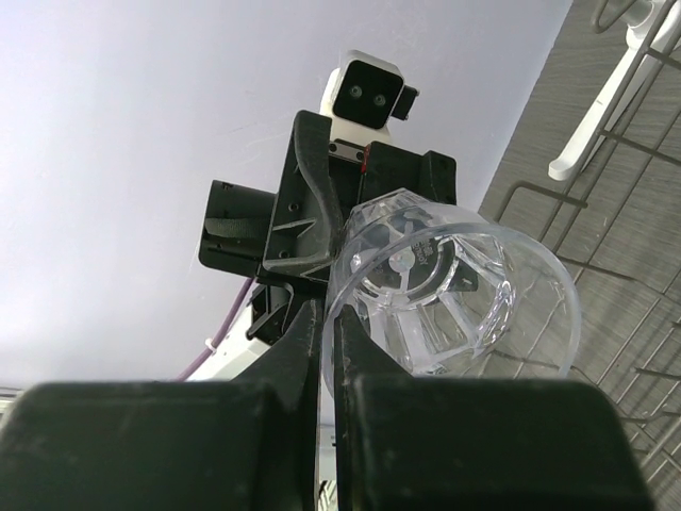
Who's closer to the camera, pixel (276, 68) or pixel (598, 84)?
pixel (598, 84)
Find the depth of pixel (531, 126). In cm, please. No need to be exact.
~64 centimetres
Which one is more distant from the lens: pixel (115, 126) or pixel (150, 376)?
pixel (150, 376)
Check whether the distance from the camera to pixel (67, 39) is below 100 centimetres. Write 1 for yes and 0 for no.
1
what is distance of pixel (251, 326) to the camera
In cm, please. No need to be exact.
~38 centimetres
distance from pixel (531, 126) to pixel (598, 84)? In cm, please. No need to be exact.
~11 centimetres
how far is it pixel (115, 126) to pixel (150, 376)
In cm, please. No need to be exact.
~47 centimetres
